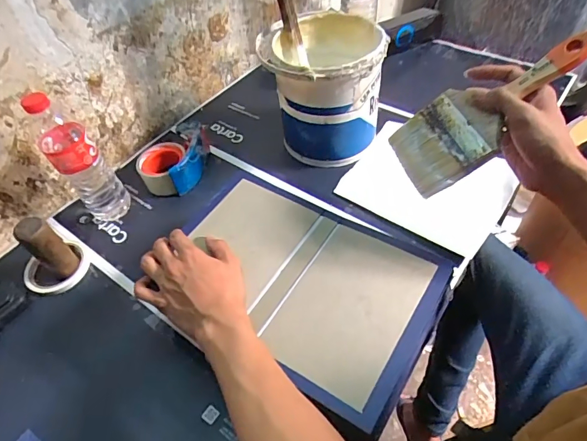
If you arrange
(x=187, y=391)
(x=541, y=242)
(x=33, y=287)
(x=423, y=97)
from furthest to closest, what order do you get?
1. (x=541, y=242)
2. (x=423, y=97)
3. (x=33, y=287)
4. (x=187, y=391)

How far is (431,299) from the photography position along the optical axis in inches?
17.32

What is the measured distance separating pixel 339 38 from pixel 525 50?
1053 millimetres

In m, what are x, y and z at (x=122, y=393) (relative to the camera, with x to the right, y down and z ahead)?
(-0.215, 0.218, 0.525)

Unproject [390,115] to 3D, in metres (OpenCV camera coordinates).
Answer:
(0.197, -0.213, 0.834)

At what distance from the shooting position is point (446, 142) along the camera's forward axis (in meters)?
0.432

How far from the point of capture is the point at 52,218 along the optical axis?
27.90 inches

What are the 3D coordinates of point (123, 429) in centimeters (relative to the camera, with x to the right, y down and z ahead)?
(-20.3, 24.9, 49.7)

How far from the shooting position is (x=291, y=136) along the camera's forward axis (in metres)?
0.717

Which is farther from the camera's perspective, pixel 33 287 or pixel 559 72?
pixel 33 287

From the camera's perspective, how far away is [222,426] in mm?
479

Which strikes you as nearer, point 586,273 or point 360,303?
point 360,303

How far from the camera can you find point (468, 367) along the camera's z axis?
81.5 centimetres

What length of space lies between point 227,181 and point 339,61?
32.6 cm

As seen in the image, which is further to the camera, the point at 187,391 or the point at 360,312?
the point at 187,391

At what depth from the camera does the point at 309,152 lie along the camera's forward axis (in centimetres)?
73.0

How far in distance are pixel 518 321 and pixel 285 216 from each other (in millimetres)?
395

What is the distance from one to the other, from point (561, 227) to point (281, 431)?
1.102 metres

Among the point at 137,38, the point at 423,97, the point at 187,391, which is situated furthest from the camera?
the point at 423,97

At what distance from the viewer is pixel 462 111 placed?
1.436 ft

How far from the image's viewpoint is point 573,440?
16.25 inches

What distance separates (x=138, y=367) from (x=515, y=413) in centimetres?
48.6

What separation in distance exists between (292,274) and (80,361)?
1.048 ft
